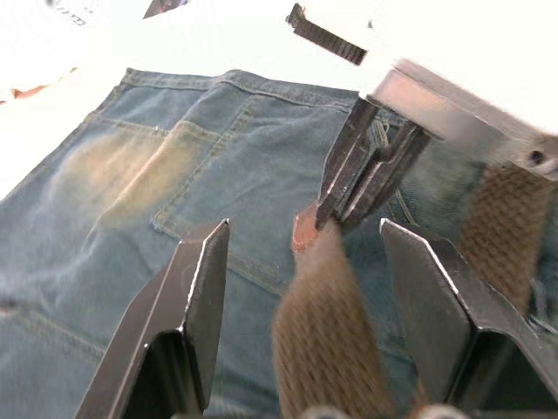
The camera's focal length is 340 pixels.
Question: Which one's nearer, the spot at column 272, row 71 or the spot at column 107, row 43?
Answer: The spot at column 272, row 71

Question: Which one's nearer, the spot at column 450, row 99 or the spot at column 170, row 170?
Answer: The spot at column 450, row 99

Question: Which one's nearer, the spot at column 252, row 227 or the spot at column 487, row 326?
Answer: The spot at column 487, row 326

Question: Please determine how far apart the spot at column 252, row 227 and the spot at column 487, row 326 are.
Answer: 179 mm

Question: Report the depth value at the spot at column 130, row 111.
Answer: 372 mm

